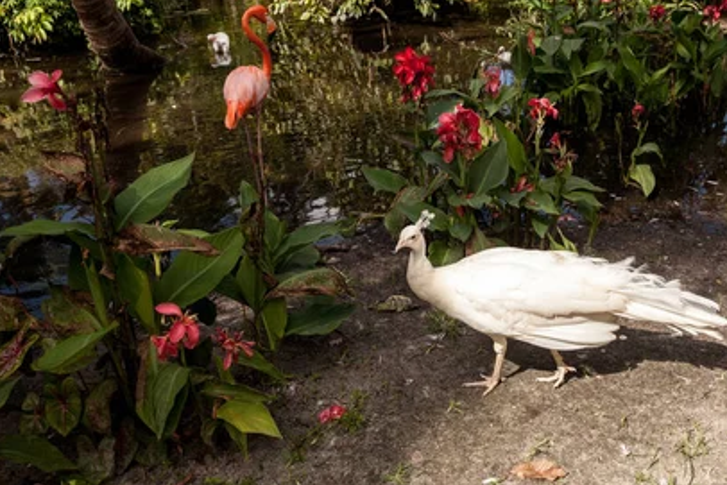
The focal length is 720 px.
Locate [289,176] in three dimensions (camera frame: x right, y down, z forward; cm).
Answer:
(-54, -49, 536)

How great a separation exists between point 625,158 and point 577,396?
278 centimetres

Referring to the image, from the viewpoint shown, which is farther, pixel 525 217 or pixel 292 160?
pixel 292 160

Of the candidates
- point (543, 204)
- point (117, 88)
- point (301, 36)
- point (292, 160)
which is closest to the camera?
point (543, 204)

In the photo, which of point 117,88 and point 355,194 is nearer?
point 355,194

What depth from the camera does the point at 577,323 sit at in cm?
266

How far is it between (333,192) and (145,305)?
2.71 metres

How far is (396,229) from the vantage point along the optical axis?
3497 mm

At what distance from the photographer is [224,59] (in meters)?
9.03

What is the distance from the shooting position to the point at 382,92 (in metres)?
7.31

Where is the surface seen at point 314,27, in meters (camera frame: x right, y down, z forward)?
(-0.73, -3.26, 10.88)

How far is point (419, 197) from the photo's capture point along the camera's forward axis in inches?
135

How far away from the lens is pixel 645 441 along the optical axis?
247 cm

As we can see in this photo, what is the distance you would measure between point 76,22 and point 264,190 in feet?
28.3

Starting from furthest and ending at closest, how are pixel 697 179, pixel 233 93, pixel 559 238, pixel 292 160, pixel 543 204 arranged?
1. pixel 292 160
2. pixel 697 179
3. pixel 559 238
4. pixel 543 204
5. pixel 233 93

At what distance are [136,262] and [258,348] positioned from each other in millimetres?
718

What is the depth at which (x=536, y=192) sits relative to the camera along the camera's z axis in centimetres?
332

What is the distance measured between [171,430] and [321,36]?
8599mm

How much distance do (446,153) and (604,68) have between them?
7.00 ft

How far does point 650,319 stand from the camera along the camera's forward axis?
8.45 feet

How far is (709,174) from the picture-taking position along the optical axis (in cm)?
467

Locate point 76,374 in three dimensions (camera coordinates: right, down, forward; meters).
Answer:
(-1.17, 0.54, 3.06)

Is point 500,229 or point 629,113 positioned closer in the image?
point 500,229
